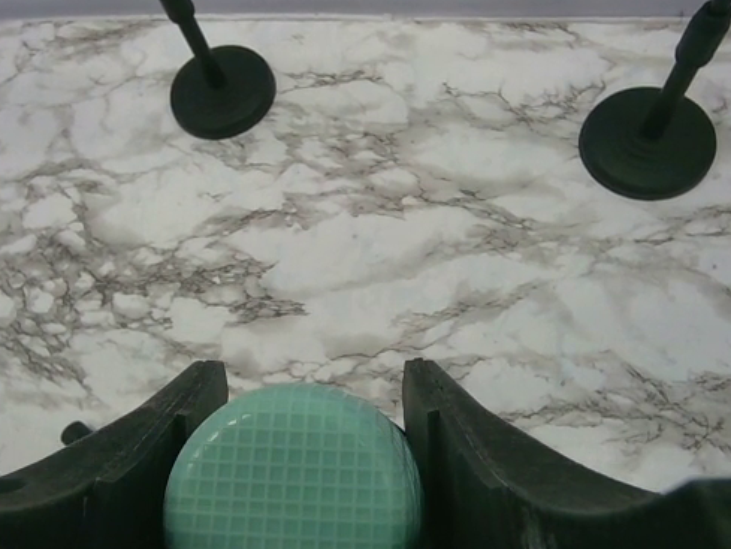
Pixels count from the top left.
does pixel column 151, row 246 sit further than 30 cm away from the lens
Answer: yes
